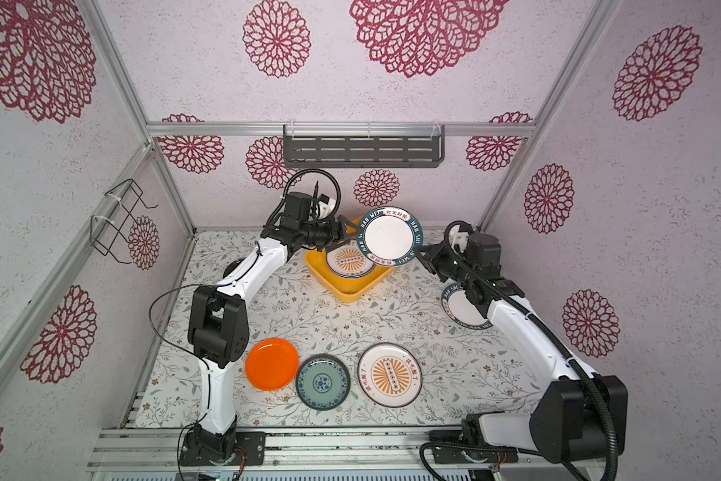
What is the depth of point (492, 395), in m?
0.840
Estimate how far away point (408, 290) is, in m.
1.065
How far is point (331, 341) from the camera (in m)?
0.938
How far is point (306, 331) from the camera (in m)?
0.962
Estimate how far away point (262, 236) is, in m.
0.679
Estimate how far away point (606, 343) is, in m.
0.751
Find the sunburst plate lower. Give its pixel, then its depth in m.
(388, 374), 0.870 m
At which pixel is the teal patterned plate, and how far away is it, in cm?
(323, 381), 85.9 cm
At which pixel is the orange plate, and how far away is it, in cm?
(271, 364), 87.5 cm
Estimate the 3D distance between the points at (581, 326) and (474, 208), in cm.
55.7
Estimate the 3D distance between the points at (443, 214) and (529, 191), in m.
0.309
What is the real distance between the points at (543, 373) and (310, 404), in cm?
54.7
